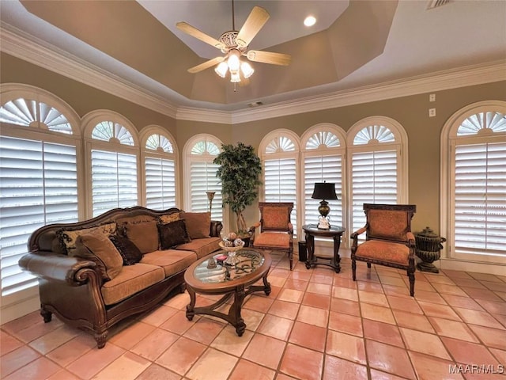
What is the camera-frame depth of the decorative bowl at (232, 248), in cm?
238.5
